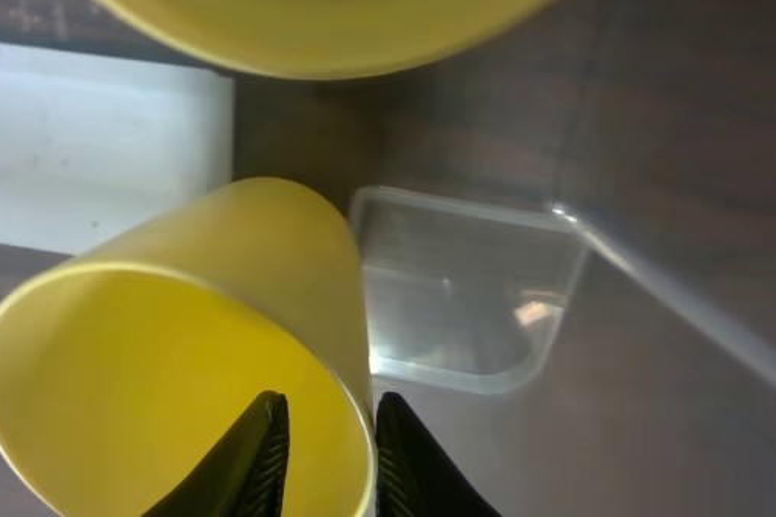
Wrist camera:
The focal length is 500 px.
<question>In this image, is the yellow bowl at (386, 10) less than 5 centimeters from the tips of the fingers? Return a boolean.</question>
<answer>False</answer>
